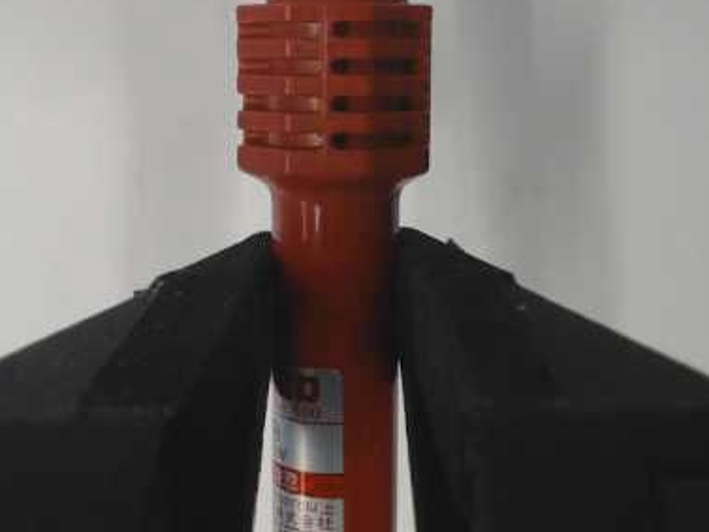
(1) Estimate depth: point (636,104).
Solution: 215 mm.
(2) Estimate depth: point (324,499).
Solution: 153 mm.
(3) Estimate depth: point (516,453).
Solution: 80 mm.
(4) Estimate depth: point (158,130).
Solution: 204 mm.
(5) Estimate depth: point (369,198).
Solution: 151 mm.
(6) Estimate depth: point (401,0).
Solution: 150 mm.
